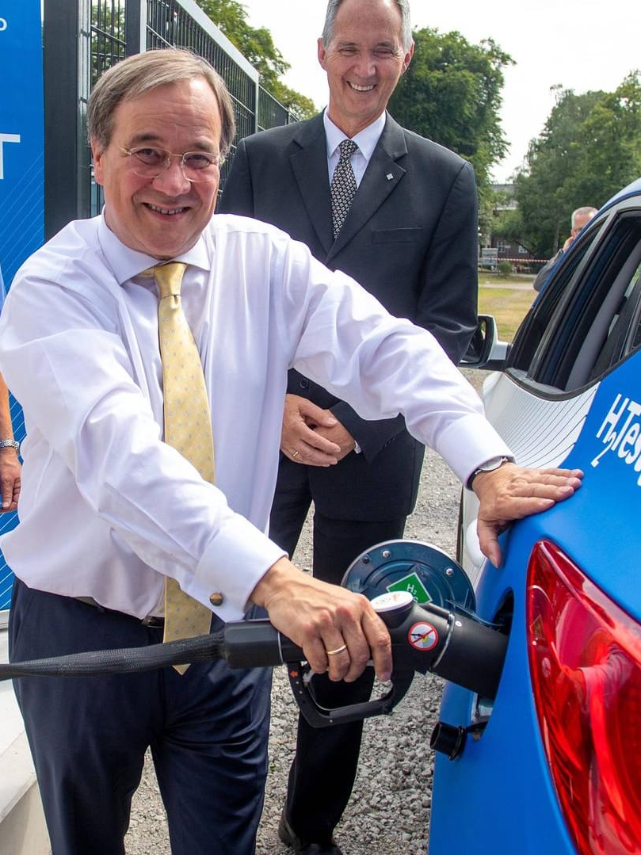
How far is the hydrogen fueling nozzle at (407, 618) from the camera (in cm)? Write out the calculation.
Endpoints: (230, 666), (493, 625)
True size ≈ 34.2 cm
Size in the image = √((493 - 230)² + (666 - 625)²) = 266 px
Focal length ≈ 1040 px
Depth = focal length × true size / size in the image = 1040 × 34.2 / 266 = 133.7 cm
